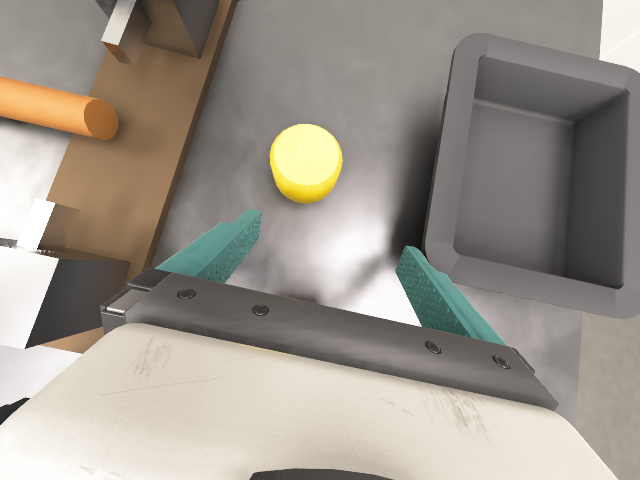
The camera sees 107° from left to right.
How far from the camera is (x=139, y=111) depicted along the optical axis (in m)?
0.21

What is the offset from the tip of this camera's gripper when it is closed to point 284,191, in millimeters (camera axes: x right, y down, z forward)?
(-38, -43, 18)

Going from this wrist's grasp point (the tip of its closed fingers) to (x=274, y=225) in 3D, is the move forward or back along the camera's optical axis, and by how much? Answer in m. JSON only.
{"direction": "forward", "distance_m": 0.035}

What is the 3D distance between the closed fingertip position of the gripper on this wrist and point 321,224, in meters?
0.04

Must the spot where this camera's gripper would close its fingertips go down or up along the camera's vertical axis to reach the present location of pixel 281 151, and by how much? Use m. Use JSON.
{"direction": "up", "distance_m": 0.070}

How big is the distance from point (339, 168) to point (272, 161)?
0.172ft

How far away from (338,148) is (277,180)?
0.06m

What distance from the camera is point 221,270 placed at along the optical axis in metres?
0.12

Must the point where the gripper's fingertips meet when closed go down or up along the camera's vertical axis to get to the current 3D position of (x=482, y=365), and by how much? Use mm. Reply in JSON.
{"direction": "down", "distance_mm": 33}

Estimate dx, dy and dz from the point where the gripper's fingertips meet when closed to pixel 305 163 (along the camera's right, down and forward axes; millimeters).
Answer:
(-19, -61, -1)

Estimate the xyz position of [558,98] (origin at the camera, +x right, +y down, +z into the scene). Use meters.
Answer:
(0.226, -0.134, 0.227)

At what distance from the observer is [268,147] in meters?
0.23

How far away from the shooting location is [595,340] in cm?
108.4

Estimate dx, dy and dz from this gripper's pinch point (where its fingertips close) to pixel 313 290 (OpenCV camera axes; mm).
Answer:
(-14, 43, 30)

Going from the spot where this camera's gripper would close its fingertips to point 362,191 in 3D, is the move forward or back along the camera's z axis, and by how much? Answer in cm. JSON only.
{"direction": "forward", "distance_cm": 4.6}

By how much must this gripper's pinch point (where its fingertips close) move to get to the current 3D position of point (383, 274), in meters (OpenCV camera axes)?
(0.051, 0.030, 0.038)

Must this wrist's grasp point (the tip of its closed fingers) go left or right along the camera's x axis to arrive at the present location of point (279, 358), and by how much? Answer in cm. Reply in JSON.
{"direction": "left", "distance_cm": 1.7}

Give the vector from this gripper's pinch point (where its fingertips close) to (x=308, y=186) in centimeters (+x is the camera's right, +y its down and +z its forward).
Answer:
(-1.7, -4.3, -0.3)

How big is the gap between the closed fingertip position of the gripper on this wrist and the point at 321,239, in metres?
0.04

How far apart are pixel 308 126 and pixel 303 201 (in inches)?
2.35
